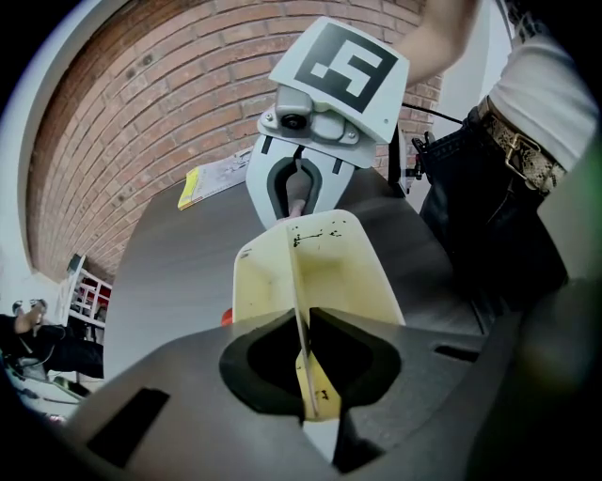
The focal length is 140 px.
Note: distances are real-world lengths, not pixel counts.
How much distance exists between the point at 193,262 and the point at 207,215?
0.120 m

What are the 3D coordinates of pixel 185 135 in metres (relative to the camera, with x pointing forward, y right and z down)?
(0.331, -0.392, -0.346)

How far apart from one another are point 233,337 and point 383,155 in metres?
0.786

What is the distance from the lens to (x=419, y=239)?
19.7 centimetres

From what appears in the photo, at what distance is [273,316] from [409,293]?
0.583 feet

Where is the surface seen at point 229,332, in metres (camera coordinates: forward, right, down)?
(0.060, -0.037, 0.048)

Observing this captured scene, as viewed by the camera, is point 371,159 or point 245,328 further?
point 371,159

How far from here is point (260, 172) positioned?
0.116 m

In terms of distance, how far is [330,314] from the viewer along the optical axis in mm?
90

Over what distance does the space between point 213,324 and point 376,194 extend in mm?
360

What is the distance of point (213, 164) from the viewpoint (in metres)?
0.415

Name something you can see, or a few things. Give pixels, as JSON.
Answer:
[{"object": "thin divider", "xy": [298, 282]}]

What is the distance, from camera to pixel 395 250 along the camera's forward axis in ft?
0.635

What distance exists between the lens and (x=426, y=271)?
6.62 inches

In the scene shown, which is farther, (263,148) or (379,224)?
(379,224)

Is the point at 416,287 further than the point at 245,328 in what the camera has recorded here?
Yes

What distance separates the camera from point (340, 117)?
86mm

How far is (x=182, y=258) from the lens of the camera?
0.234 meters
